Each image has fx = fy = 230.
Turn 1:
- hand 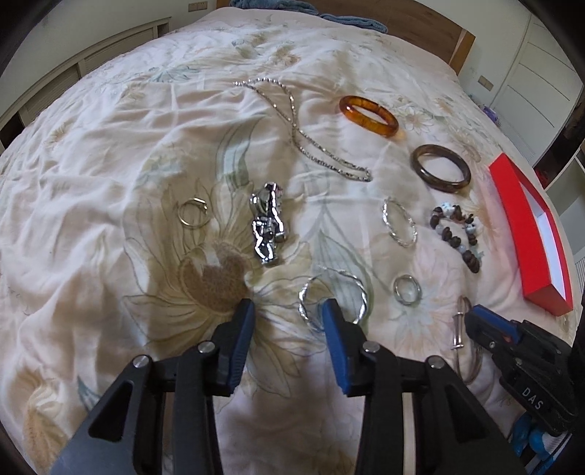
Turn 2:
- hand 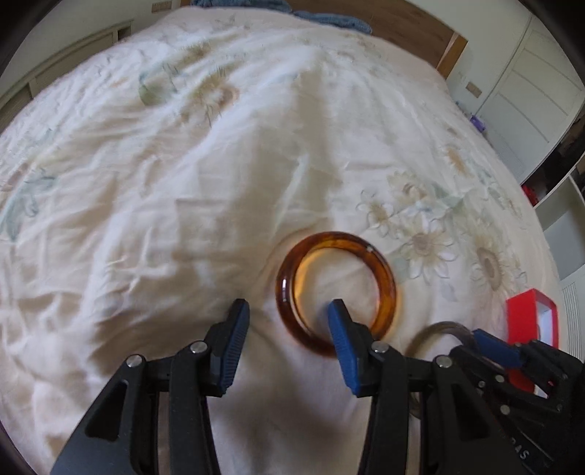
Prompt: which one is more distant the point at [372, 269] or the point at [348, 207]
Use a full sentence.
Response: As for the point at [372, 269] and the point at [348, 207], the farther away is the point at [348, 207].

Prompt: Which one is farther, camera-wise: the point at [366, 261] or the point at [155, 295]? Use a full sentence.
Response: Comparing how far the point at [366, 261] and the point at [155, 295] are from the camera, the farther is the point at [366, 261].

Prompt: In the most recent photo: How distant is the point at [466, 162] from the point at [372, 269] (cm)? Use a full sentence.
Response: The 3D distance between the point at [372, 269] and the point at [466, 162] comes to 33.7 centimeters.

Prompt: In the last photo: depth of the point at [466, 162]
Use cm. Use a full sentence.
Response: The point at [466, 162] appears at a camera distance of 28.2 centimeters.

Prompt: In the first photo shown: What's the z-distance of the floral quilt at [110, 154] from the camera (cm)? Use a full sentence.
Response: The range from the camera to the floral quilt at [110, 154] is 12.8 centimeters.

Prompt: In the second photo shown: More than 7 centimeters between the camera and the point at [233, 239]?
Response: Yes

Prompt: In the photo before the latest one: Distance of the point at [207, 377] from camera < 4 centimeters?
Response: No

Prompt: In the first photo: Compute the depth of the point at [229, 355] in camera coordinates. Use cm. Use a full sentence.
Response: From where the picture was taken, the point at [229, 355] is about 7.2 centimeters away.

